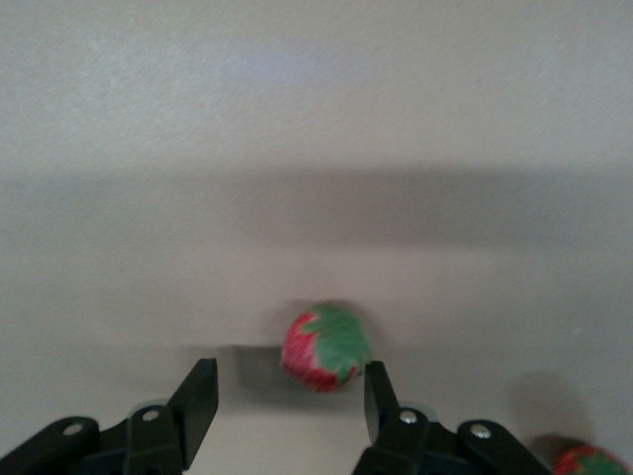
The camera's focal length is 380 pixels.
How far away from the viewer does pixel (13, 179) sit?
That's 0.151 m.
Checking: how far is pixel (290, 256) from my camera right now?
The camera is 0.154 m from pixel (290, 256).
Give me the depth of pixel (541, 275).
Close to 0.152 m.
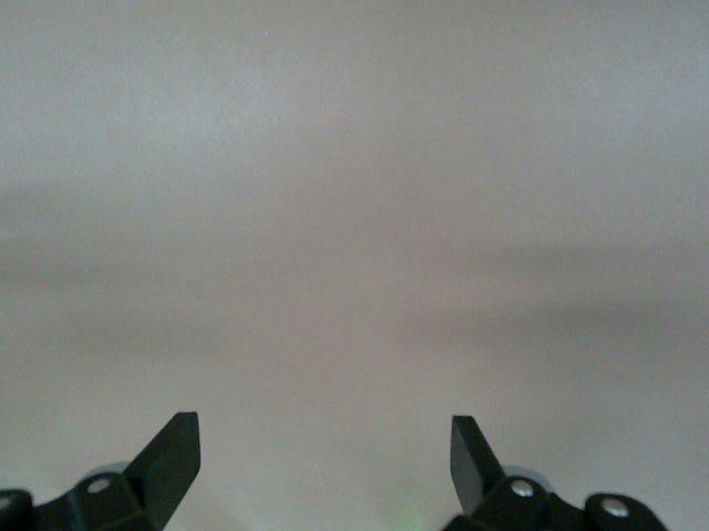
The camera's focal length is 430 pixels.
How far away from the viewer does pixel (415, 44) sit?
That's 0.466 m.
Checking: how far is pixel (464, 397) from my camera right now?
The camera is 0.568 m from pixel (464, 397).
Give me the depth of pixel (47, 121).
Close to 0.512 m.
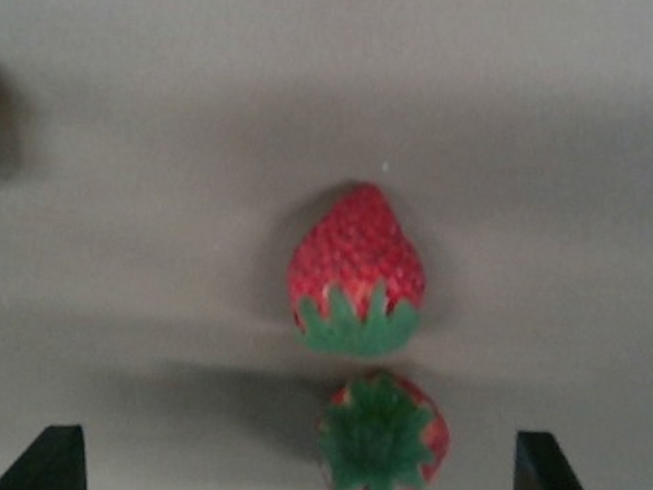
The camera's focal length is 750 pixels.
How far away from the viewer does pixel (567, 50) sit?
That's 0.163 m.
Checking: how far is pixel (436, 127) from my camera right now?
The camera is 0.170 m from pixel (436, 127).
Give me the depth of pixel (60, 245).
Close to 0.181 m.
